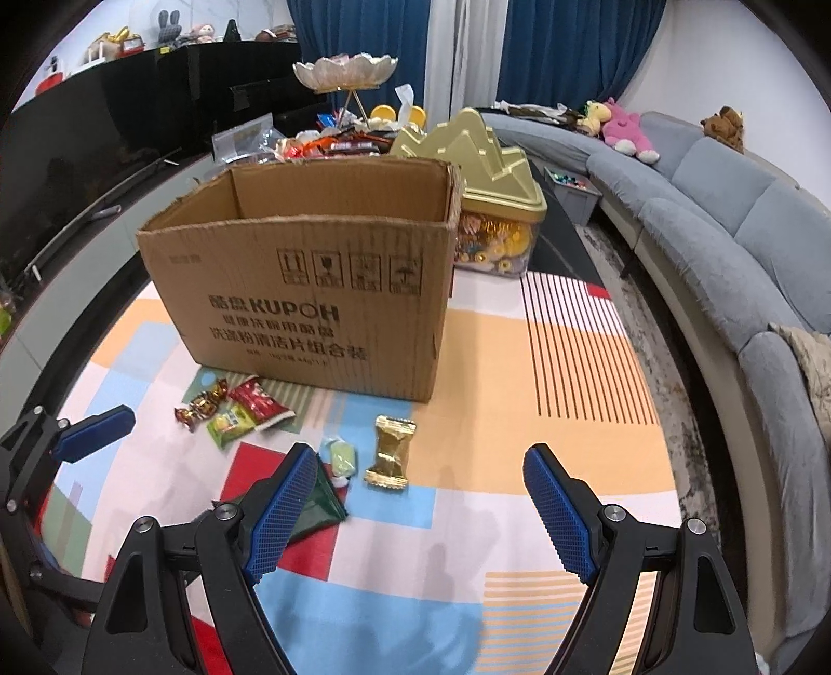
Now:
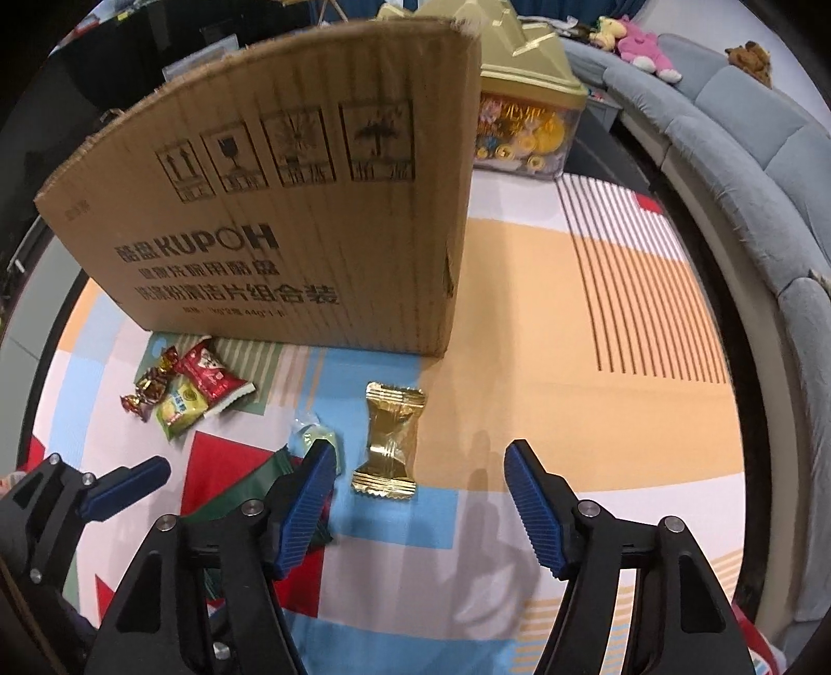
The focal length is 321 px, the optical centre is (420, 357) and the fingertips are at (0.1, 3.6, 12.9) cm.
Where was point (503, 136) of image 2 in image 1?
[481, 244]
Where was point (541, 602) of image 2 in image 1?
[496, 573]
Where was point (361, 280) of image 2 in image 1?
[384, 347]
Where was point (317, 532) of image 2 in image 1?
[332, 515]
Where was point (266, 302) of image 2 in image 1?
[317, 354]
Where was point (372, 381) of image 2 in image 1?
[380, 415]
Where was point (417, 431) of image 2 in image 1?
[409, 448]
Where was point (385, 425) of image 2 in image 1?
[388, 442]
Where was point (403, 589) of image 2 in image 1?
[396, 559]
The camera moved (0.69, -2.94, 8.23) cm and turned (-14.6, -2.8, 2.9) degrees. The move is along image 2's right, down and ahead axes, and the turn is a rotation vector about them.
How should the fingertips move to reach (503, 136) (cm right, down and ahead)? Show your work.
In image 1: (481, 244)
Lens distortion: too large to triangulate
Depth ≈ 21.9 cm
Right of the camera ≈ 7.1 cm
Down from the camera ≈ -18.9 cm
From the fingertips = (right, down, depth) − fingertips = (7.1, -18.9, 21.9) − (0.1, 3.6, 12.9) = (7.0, -22.5, 9.0) cm
Would closing now pinch that exact spot? no
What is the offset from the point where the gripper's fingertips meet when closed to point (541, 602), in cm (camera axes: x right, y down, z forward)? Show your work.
In image 1: (496, 573)
Lens distortion: too large to triangulate
Depth ≈ 11.6 cm
Right of the camera ≈ 6.0 cm
Down from the camera ≈ 12.1 cm
From the fingertips = (right, down, depth) − fingertips = (6.0, 12.1, 11.6) − (0.1, 3.6, 12.9) = (5.9, 8.5, -1.3) cm
Would closing now pinch that exact spot? no
